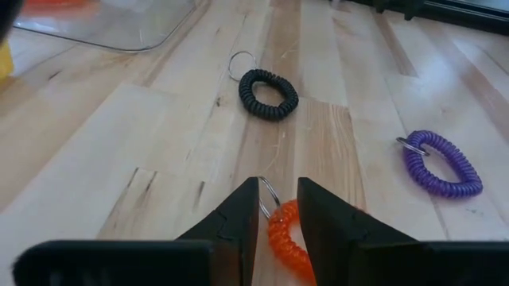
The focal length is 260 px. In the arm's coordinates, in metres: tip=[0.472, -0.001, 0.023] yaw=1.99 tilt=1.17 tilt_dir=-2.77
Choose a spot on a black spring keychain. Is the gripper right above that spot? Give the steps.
Black spring keychain: at (273, 114)
Where the gripper would land: (271, 220)
Error right in the image ≈ 0.003 m
Error up in the image ≈ 0.078 m
Image right, in the arm's axes = (cos(yaw), sin(yaw)) = (cos(1.99), sin(1.99)) = (-0.407, 0.913)
Image up, in the arm's axes = (-sin(yaw), cos(yaw)) = (-0.913, -0.407)
Move = error right × image right + error up × image up = 0.003 × (-0.407, 0.913) + 0.078 × (-0.913, -0.407) = (-0.072, -0.029) m
Target = tip + move = (0.472, -0.001) + (-0.072, -0.029) = (0.400, -0.030) m
Length of the move = √((-0.072)² + (-0.029)²) = 0.078 m
Lined up (within 0.02 m)? 0.078 ≥ 0.02, so no
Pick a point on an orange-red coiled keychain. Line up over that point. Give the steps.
Orange-red coiled keychain: at (292, 255)
Where the gripper would land: (271, 220)
Error right in the image ≈ 0.008 m
Error up in the image ≈ -0.018 m
Image right, in the arm's axes = (cos(yaw), sin(yaw)) = (cos(1.99), sin(1.99)) = (-0.407, 0.913)
Image up, in the arm's axes = (-sin(yaw), cos(yaw)) = (-0.913, -0.407)
Move = error right × image right + error up × image up = 0.008 × (-0.407, 0.913) + (-0.018) × (-0.913, -0.407) = (0.013, 0.015) m
Target = tip + move = (0.472, -0.001) + (0.013, 0.015) = (0.485, 0.014) m
Length of the move = √(0.013² + 0.015²) = 0.01985 m
Already lined up (within 0.02 m)? 0.01985 < 0.02, so yes
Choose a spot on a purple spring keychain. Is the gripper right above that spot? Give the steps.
Purple spring keychain: at (465, 189)
Where the gripper would land: (271, 220)
Error right in the image ≈ 0.122 m
Error up in the image ≈ 0.029 m
Image right, in the arm's axes = (cos(yaw), sin(yaw)) = (cos(1.99), sin(1.99)) = (-0.407, 0.913)
Image up, in the arm's axes = (-sin(yaw), cos(yaw)) = (-0.913, -0.407)
Move = error right × image right + error up × image up = 0.122 × (-0.407, 0.913) + 0.029 × (-0.913, -0.407) = (-0.076, 0.100) m
Target = tip + move = (0.472, -0.001) + (-0.076, 0.100) = (0.396, 0.099) m
Length of the move = √((-0.076)² + 0.100²) = 0.126 m
Lined up (within 0.02 m)? 0.126 ≥ 0.02, so no
